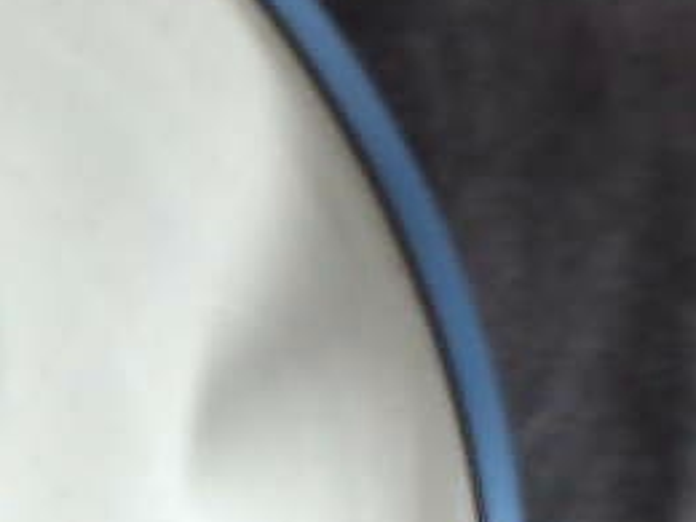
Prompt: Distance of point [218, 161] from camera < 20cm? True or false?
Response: True

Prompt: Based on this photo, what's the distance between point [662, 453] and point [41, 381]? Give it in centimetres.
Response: 7.6cm or so.

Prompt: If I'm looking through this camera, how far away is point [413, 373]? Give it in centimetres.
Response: Maybe 12.6cm.

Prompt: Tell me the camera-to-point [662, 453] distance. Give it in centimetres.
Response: Roughly 13.4cm.

